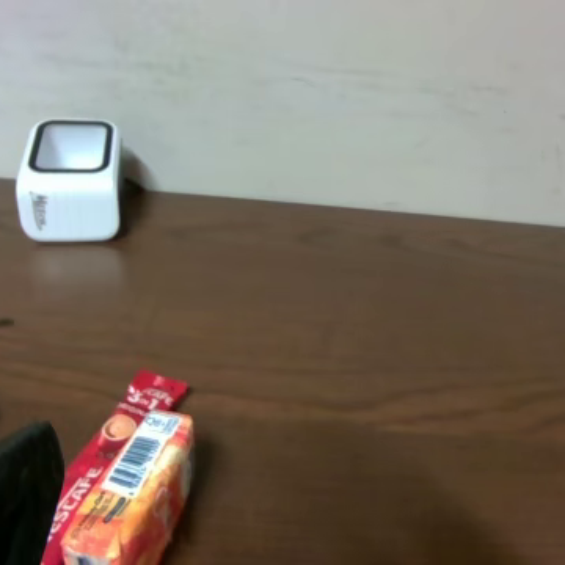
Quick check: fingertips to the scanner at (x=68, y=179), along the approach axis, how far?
About 37.8 cm.
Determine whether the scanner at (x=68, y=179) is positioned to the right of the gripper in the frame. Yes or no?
No.
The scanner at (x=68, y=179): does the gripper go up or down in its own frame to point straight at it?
Down.
